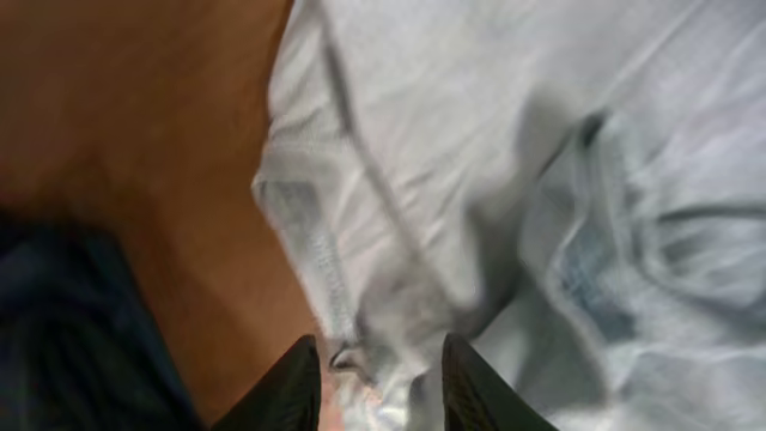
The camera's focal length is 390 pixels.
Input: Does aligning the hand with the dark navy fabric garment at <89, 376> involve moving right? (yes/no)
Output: no
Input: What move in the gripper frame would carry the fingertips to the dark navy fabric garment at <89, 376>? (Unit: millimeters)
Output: Move 145 mm left, 82 mm down and 64 mm forward.
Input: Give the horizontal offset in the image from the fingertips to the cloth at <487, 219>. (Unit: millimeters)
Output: I'd say 41 mm right.
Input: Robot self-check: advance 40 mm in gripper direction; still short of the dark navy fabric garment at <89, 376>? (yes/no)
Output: yes
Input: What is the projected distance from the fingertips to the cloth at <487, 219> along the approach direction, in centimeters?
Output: Around 6.6 cm forward.
